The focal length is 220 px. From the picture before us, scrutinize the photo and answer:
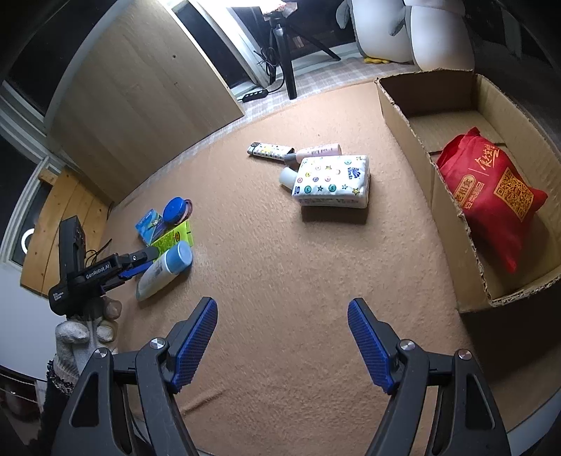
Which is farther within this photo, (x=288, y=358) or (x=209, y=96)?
(x=209, y=96)

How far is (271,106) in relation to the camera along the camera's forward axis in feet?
1.205

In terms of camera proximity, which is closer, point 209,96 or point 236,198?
point 236,198

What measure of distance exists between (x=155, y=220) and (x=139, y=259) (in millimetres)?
167

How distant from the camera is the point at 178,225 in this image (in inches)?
13.20

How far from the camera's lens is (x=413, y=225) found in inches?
6.89

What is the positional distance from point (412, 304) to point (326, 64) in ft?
1.691

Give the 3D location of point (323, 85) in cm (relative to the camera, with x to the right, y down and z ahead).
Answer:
(8.1, -30.6, 33.2)

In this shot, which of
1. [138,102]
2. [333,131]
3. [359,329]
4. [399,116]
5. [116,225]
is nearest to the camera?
[359,329]

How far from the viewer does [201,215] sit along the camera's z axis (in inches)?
12.53

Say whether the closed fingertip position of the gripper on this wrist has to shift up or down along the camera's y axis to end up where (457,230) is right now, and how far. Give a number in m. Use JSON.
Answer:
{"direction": "up", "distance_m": 0.045}

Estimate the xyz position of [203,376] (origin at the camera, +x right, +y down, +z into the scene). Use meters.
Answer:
(-0.092, 0.158, 0.209)

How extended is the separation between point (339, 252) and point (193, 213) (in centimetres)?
24.5

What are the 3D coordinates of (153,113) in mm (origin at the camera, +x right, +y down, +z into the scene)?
(-297, -298, 367)

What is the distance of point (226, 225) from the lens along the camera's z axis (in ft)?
0.926

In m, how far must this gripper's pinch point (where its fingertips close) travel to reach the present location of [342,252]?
0.094

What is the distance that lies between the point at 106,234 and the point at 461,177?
2.786 ft

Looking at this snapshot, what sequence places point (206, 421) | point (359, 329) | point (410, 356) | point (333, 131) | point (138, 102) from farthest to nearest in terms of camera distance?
point (138, 102) > point (333, 131) > point (206, 421) > point (359, 329) > point (410, 356)

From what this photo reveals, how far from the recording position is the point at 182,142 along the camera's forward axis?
1.455ft

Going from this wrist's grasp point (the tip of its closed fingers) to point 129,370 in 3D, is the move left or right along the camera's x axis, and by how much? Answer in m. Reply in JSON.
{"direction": "left", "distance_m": 0.057}

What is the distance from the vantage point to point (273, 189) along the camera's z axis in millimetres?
269

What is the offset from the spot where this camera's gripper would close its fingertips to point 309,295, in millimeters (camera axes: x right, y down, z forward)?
(24, 12, 68)

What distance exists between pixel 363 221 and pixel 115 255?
271 mm

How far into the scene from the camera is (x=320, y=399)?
0.152m

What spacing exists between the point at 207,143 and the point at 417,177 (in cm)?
41.4

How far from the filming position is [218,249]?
0.892 ft
